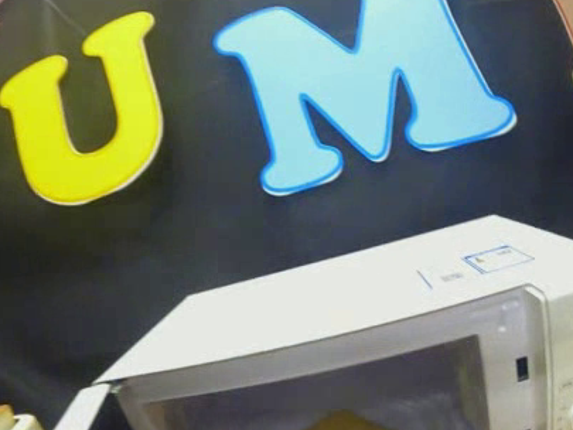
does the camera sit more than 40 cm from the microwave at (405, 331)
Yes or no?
no
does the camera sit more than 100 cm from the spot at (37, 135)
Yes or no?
no
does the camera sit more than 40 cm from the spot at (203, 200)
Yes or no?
yes
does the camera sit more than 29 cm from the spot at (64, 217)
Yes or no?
yes
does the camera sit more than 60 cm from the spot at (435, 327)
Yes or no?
no
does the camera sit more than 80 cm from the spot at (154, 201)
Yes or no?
no
